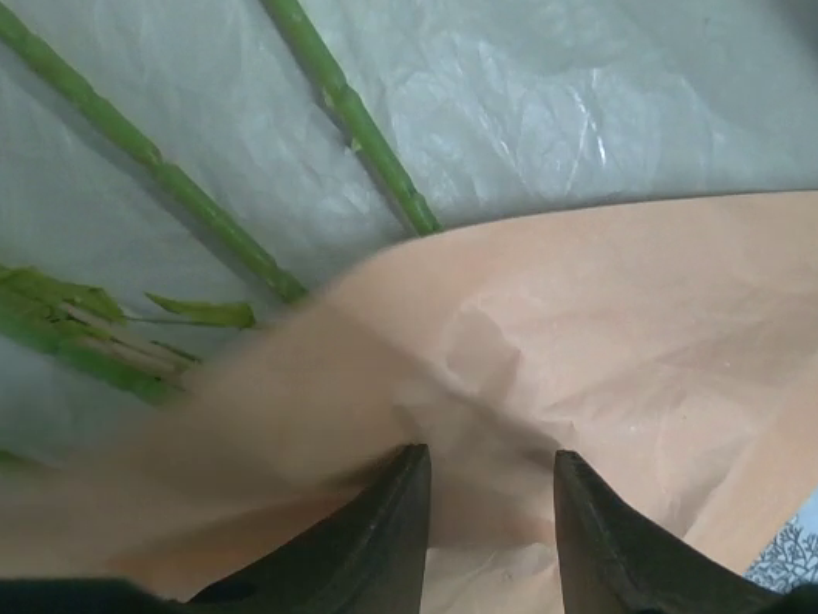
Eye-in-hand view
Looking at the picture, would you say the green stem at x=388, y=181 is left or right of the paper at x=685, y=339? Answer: Left.
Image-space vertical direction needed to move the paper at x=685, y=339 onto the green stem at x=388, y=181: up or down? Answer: Up.
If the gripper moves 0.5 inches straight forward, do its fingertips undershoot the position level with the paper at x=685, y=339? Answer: Yes.
